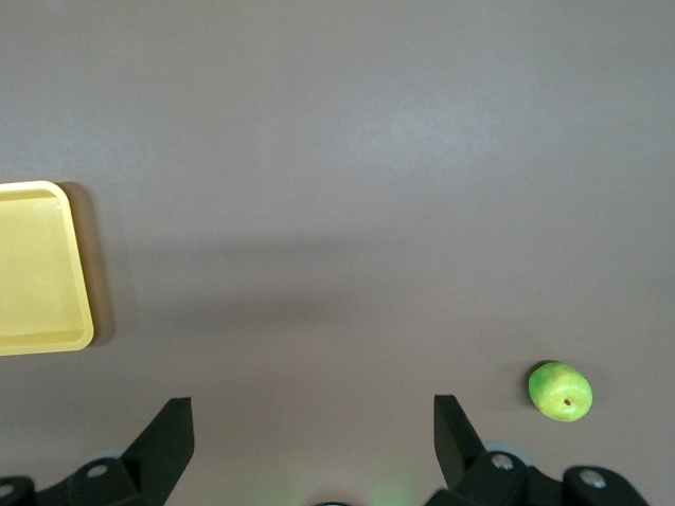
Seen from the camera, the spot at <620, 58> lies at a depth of 21.6 in.
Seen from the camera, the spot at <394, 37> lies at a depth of 22.1 in.
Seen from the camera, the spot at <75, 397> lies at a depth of 27.3 in.
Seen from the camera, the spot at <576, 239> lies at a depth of 23.5 in.
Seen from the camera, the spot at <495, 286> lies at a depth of 24.3 in.
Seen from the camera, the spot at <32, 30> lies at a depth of 23.2 in.
